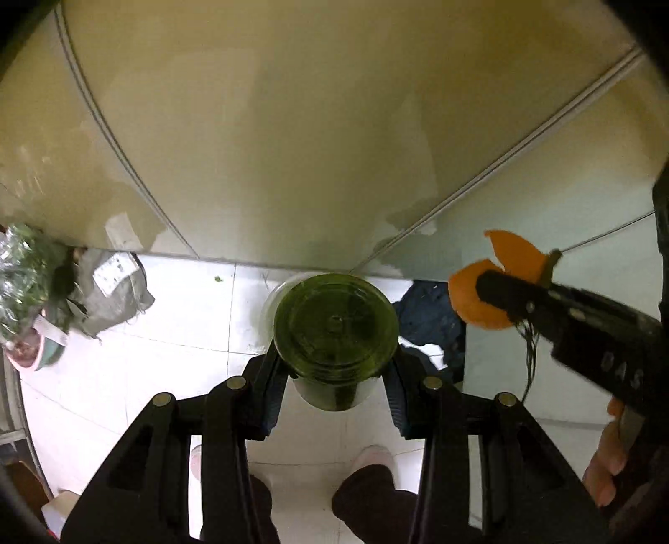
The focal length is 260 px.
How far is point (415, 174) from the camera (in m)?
0.221
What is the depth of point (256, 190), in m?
0.260
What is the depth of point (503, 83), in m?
0.102
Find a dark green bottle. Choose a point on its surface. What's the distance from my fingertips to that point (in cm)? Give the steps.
Where the fingertips would meet: at (334, 336), depth: about 13.1 cm
Dark green bottle: at (335, 325), depth: about 9.1 cm
Forward = object depth - fingertip depth = 9.1 - 13.1 = -4.0 cm
Right of the fingertips: about 0.0 cm
Down from the fingertips: about -1.5 cm
Straight-line distance = sqrt(forward^2 + right^2 + down^2) = sqrt((-4.0)^2 + 0.0^2 + (-1.5)^2) = 4.3 cm
